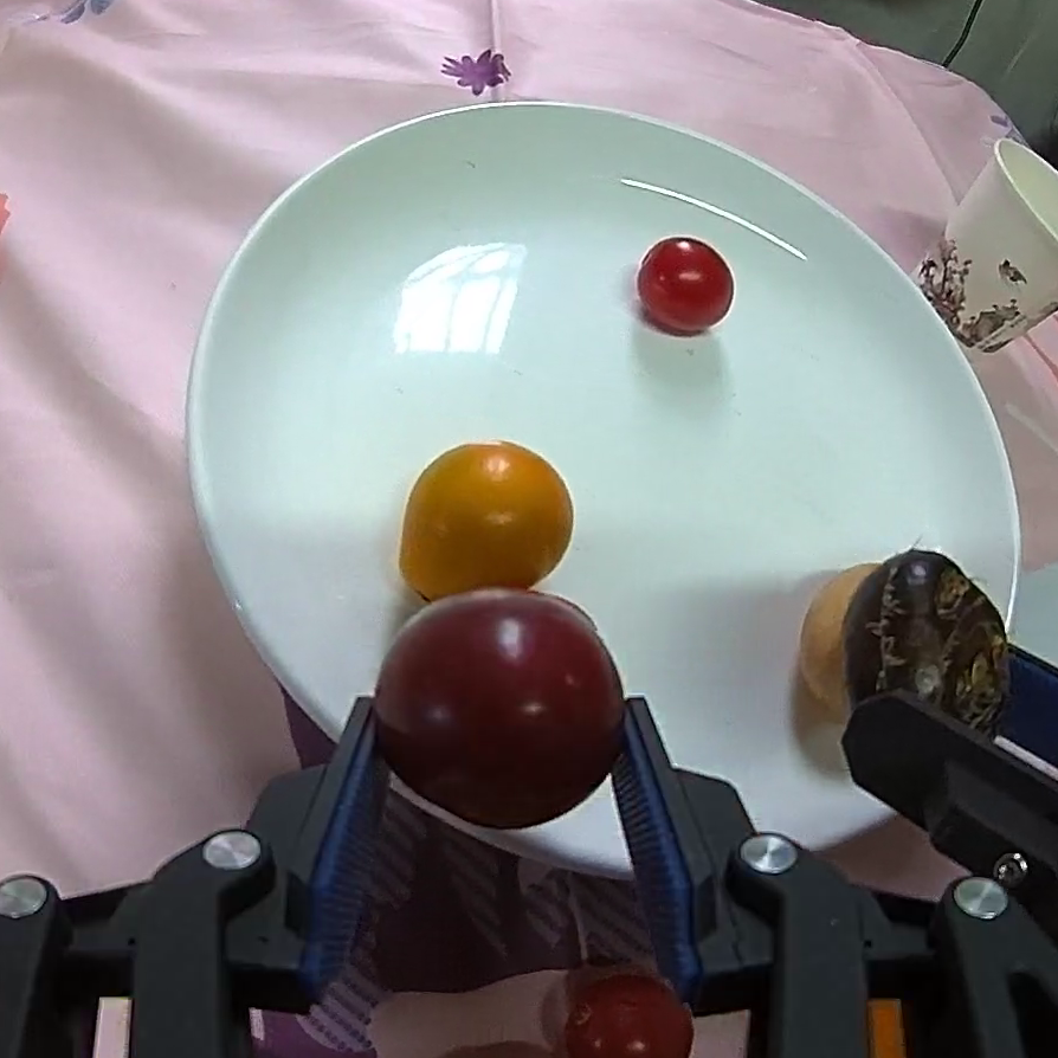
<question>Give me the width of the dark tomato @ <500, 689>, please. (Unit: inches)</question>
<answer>1.5 inches</answer>
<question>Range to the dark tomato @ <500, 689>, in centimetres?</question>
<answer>10.0 centimetres</answer>
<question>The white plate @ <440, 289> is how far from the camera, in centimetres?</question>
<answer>22.4 centimetres</answer>
